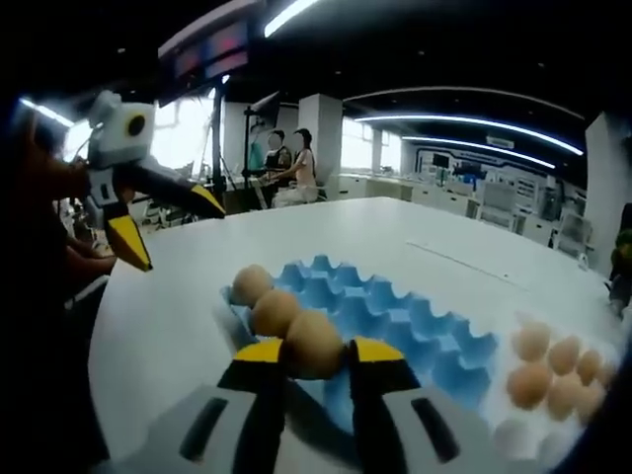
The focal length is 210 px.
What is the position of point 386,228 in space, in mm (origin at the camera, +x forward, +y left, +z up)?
(519, -176, 42)

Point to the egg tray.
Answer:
(405, 311)

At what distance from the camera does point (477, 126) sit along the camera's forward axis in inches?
144.72

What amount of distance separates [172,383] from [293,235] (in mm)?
369

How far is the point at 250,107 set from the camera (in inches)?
58.20

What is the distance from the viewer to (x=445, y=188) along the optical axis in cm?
219.3

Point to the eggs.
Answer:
(563, 355)

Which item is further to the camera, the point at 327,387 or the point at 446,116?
the point at 446,116

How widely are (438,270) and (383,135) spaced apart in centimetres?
616.9

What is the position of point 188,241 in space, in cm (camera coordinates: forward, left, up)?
(39.1, 28.6, 0.7)

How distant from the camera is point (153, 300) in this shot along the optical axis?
197 mm

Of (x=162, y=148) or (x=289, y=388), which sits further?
(x=162, y=148)

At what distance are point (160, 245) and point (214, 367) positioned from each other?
1.195ft

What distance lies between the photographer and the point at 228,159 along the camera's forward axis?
13.128 feet

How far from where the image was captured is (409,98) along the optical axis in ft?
10.50

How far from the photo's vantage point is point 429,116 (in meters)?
3.62

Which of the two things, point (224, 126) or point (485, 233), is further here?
point (224, 126)

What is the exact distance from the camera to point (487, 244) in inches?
17.42

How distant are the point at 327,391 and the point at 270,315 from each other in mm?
69
